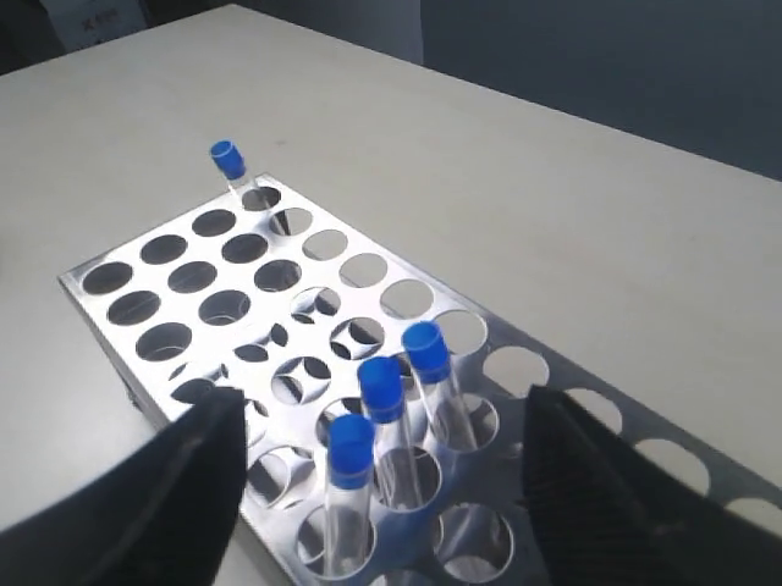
The lateral offset of the corner tube at 226,161 from the gripper fingertips is 7.1 cm to the left.
In camera coordinates, the corner tube at 226,161 has a depth of 27.1 cm.
In the camera picture, the vertical way to aim at the corner tube at 226,161 is up.
